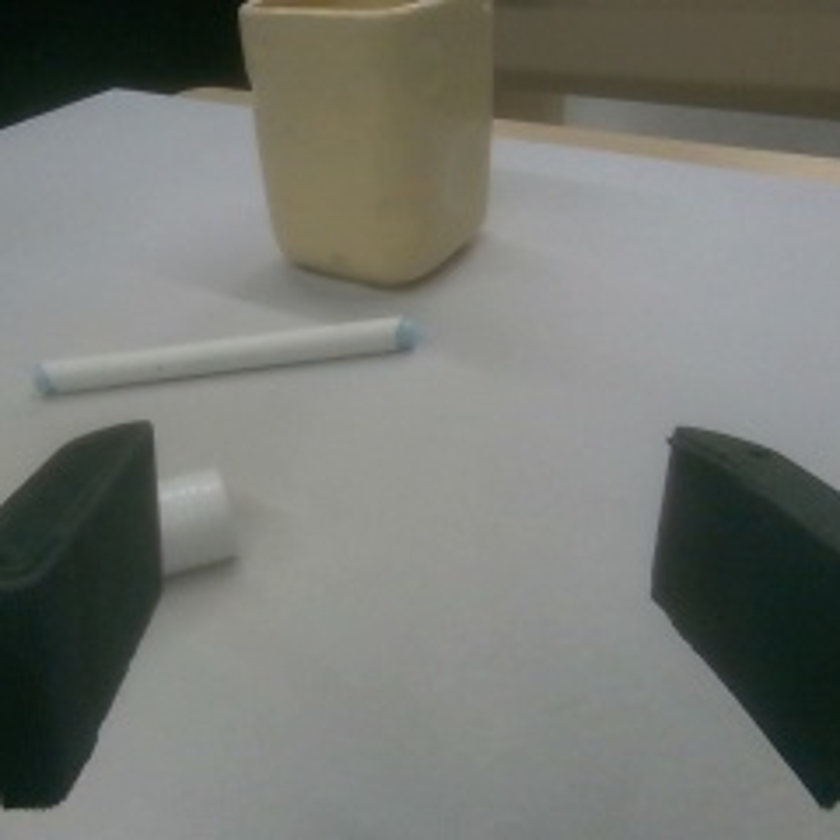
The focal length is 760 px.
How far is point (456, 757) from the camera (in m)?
0.165
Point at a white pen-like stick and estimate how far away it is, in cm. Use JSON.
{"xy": [386, 334], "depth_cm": 29.4}
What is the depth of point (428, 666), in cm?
18.4
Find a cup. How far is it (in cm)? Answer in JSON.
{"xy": [369, 68], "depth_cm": 28.6}
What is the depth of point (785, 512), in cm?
7.6
